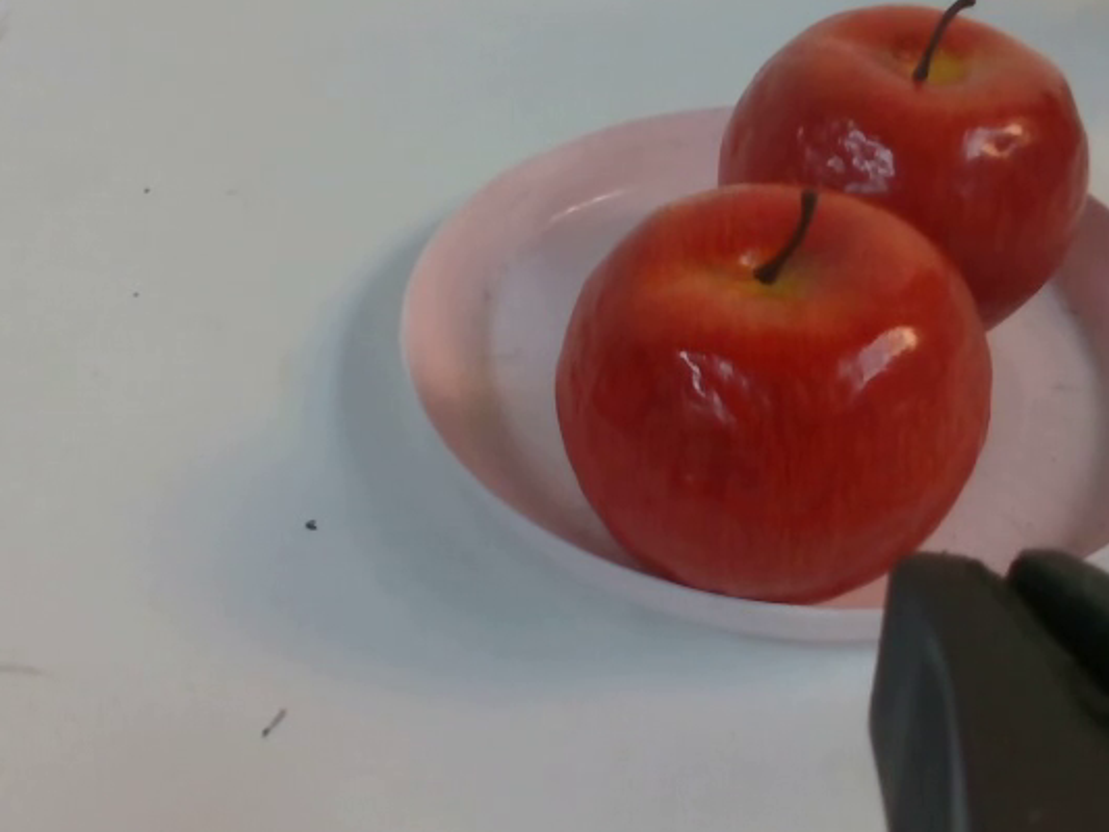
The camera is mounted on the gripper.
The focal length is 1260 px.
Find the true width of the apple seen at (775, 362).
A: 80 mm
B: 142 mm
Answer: A
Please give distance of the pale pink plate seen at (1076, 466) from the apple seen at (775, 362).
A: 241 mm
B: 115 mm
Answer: B
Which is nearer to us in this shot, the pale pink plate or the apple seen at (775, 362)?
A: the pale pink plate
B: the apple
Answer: B
